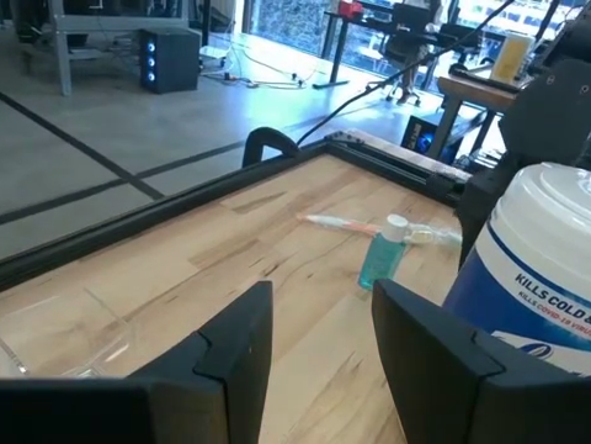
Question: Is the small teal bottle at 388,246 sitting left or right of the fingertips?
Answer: right

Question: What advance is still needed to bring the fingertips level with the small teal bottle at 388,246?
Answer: roughly 11.0 inches

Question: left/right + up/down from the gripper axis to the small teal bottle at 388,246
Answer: 3.5 inches to the right, 4.1 inches down

